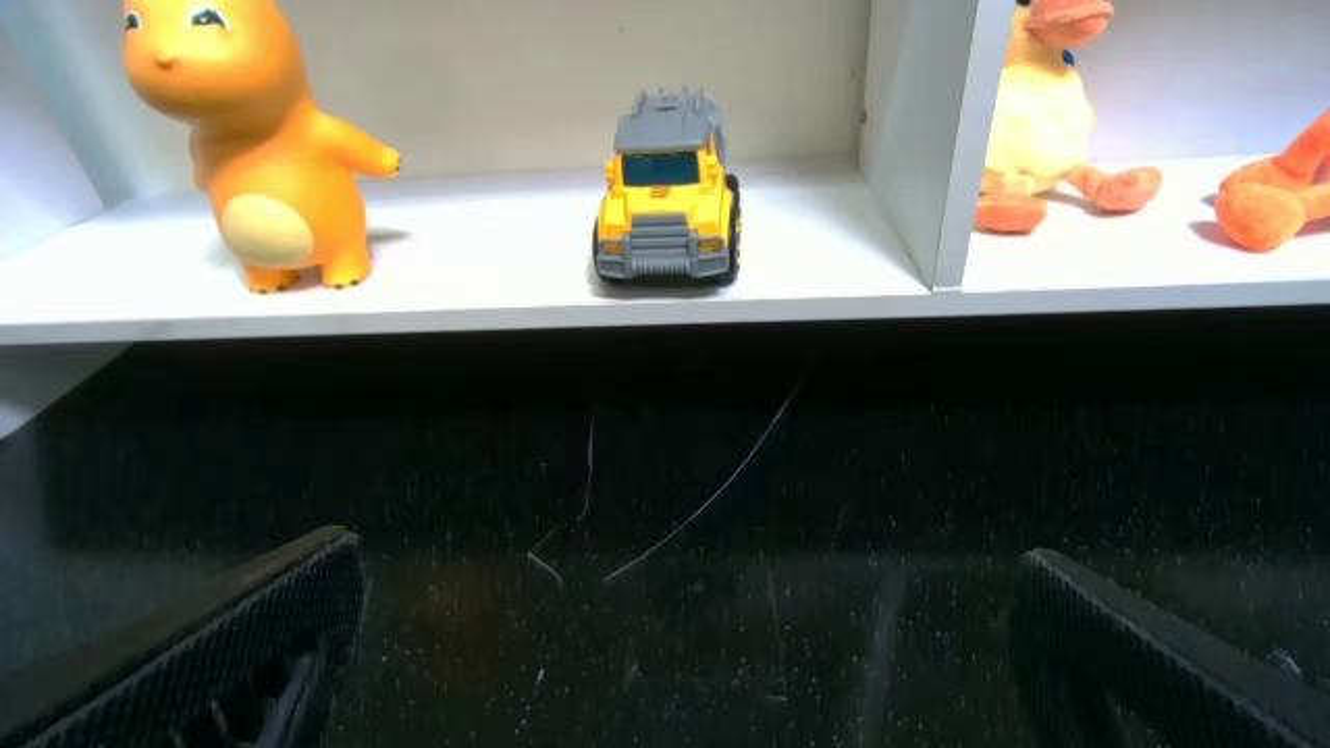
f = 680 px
[INFO] grip width for the pale belly at (264, 229): 1.6 inches.
[INFO] measured depth of the yellow truck at (672, 221): 10.6 inches.
